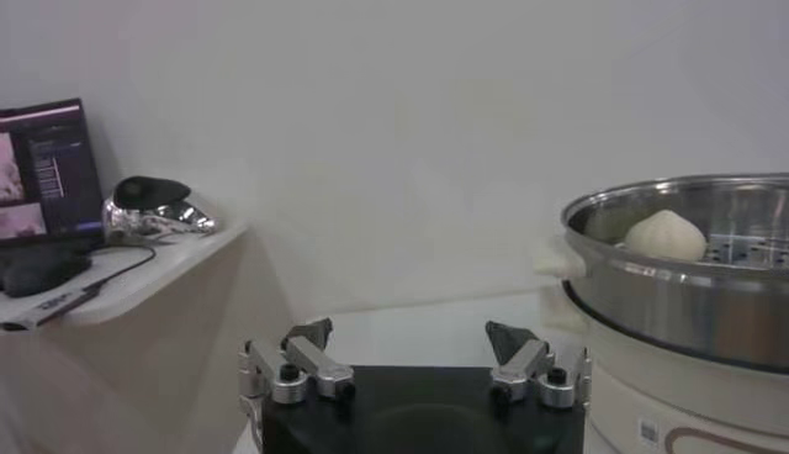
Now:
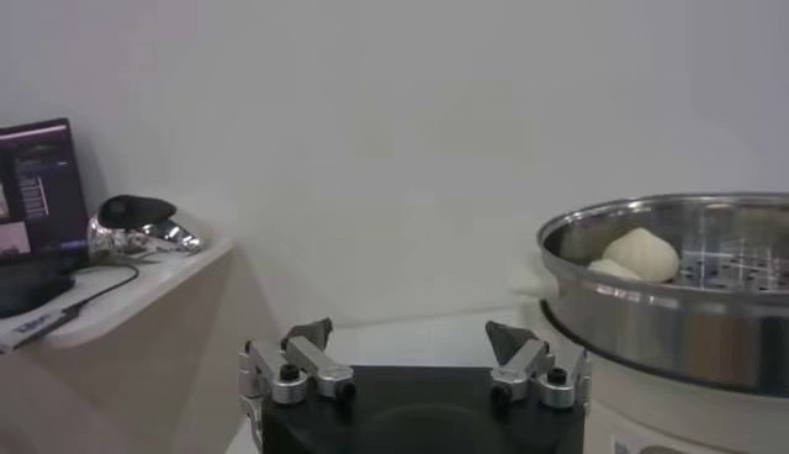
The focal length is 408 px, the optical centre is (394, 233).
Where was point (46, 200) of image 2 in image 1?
[60, 181]
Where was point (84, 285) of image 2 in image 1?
[101, 265]
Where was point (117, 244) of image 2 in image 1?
[132, 226]
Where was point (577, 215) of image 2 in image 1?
[602, 196]
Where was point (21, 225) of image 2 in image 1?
[37, 206]
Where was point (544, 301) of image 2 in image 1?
[567, 282]
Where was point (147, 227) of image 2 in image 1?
[161, 208]
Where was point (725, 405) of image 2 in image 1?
[760, 386]
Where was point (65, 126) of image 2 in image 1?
[79, 106]
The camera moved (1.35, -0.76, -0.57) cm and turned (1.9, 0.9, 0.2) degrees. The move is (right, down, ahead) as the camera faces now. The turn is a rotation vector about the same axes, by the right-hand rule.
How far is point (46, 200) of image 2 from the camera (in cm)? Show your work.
Same point in image 1: (60, 181)
Lens distortion: small
Without the rotation = (60, 181) rotated by (-1.9, -0.9, -0.2) degrees = (50, 195)
Shift in y = 195 − 200 = -5 px, too small to triangulate
Depth by eye ≈ 69.7 cm
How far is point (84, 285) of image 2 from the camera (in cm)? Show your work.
Same point in image 1: (101, 265)
Lens distortion: small
Without the rotation = (101, 265) rotated by (-1.9, -0.9, -0.2) degrees = (90, 280)
Shift in x = 90 − 84 = 6 px, too small to triangulate
Depth by eye ≈ 55.8 cm
